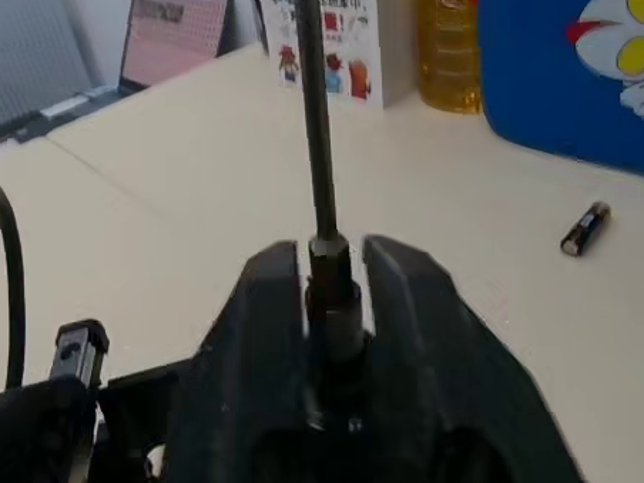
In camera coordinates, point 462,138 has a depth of 50.0 cm.
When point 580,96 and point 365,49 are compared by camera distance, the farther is point 365,49.
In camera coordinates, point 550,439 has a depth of 6.5 cm.
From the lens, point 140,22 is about 107.6 cm away.
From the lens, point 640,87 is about 38.3 cm away.
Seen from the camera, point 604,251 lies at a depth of 36.4 cm.
